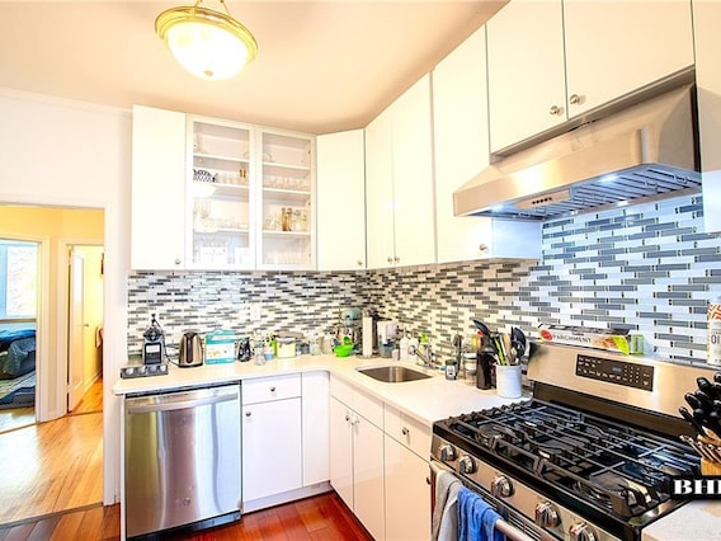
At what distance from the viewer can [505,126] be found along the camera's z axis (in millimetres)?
1486

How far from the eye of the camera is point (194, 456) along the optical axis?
7.20ft

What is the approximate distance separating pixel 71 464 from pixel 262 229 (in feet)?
7.88

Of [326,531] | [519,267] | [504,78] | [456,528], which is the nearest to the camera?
[456,528]

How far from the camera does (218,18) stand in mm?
1382

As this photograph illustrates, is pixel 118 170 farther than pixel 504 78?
Yes

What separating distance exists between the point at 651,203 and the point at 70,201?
10.4 ft

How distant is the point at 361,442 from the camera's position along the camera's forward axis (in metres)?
2.07

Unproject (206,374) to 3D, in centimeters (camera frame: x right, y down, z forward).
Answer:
(-92, 62, 236)

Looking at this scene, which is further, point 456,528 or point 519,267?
point 519,267

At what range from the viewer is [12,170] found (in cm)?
246

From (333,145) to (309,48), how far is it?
878 mm

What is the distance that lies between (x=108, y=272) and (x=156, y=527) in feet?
5.11

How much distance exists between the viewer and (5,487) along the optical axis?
2.76 metres

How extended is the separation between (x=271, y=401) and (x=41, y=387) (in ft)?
10.5

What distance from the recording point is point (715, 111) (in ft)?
2.94

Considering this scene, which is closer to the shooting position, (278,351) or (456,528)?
(456,528)

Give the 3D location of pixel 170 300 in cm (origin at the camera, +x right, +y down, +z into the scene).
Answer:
(-131, 21, 273)

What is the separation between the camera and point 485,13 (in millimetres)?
1666

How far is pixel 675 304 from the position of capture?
1.23 meters

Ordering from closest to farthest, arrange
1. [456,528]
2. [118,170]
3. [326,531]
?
1. [456,528]
2. [326,531]
3. [118,170]

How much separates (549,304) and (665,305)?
0.47 meters

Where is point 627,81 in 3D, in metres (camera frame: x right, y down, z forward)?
(0.77, -0.54, 1.07)
